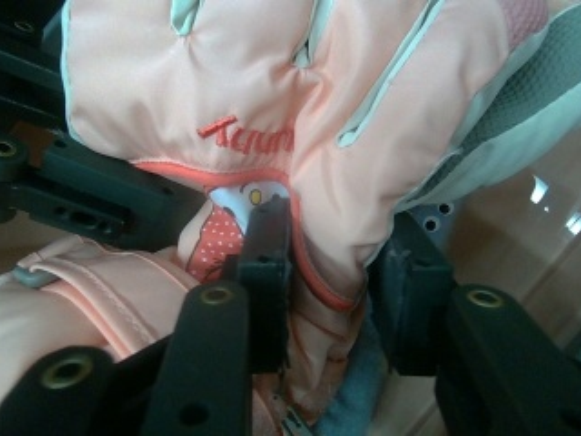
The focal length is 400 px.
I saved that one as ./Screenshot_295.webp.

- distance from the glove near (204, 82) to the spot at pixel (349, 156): 3.7 centimeters
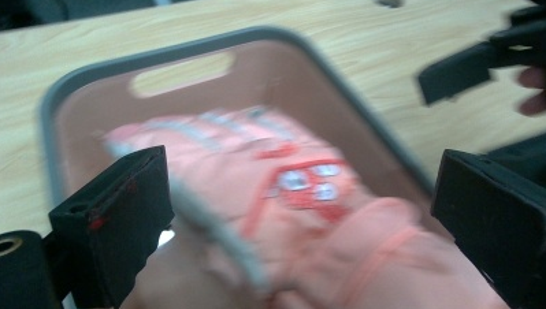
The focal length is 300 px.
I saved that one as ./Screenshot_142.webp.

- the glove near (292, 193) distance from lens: 15.2 centimeters
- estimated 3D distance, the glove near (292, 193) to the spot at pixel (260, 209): 1.8 centimeters
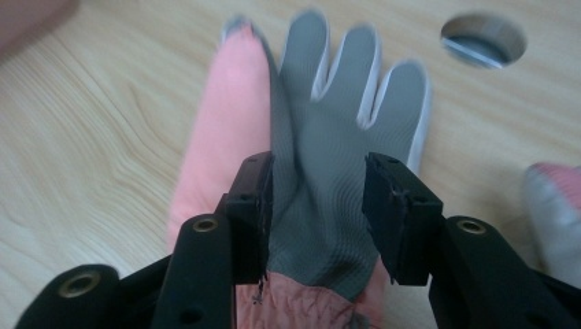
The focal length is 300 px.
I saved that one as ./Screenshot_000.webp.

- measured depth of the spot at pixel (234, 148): 11.9 centimeters
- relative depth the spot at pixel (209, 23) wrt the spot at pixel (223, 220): 14.3 centimeters
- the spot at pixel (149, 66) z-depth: 20.1 centimeters
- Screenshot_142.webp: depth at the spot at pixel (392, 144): 18.3 centimeters
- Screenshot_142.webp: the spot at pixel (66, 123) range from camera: 20.3 centimeters
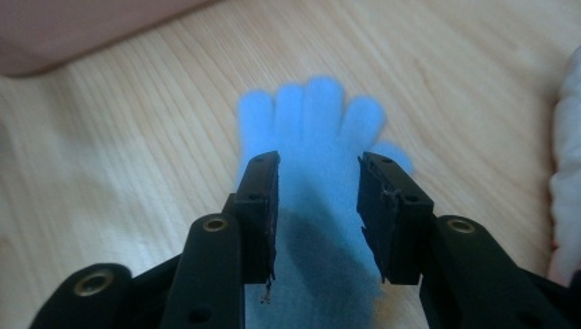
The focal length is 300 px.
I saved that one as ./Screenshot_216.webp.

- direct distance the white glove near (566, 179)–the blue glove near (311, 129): 11.0 centimeters
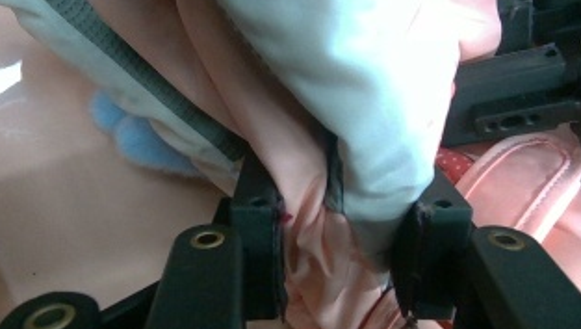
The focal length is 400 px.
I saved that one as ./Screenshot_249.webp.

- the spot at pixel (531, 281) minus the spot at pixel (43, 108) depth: -7.2 centimeters
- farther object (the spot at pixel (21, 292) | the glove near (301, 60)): the spot at pixel (21, 292)
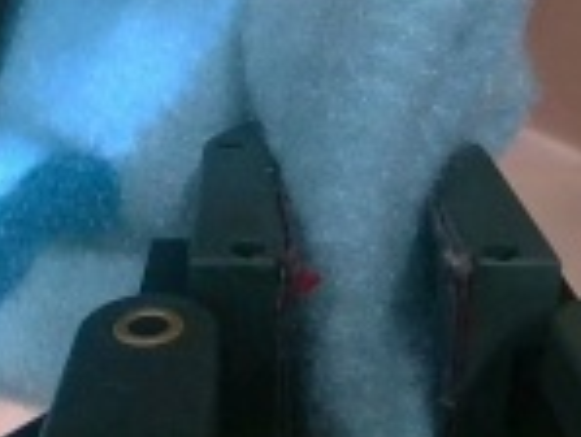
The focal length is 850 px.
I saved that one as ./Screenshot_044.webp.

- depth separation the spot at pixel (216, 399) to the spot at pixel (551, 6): 7.4 centimeters
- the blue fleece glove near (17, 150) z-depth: 10.0 centimeters
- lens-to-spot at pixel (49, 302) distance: 10.0 centimeters
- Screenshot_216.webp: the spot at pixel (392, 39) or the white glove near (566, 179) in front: the white glove near (566, 179)
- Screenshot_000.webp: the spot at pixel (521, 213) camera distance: 13.6 centimeters
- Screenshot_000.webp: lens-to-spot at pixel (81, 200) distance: 16.0 centimeters
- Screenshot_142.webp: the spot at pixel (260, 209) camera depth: 14.7 centimeters
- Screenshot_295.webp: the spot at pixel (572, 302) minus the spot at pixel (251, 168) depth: 4.4 centimeters
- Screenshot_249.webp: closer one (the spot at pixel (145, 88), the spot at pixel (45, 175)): the spot at pixel (145, 88)
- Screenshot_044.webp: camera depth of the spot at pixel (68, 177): 10.1 centimeters
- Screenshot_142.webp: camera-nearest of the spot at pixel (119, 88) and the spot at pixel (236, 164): the spot at pixel (236, 164)
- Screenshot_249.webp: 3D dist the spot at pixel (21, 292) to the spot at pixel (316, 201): 10.1 centimeters
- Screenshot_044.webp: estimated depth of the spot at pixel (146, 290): 8.4 centimeters
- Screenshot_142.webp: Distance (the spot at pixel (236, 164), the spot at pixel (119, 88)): 12.4 centimeters
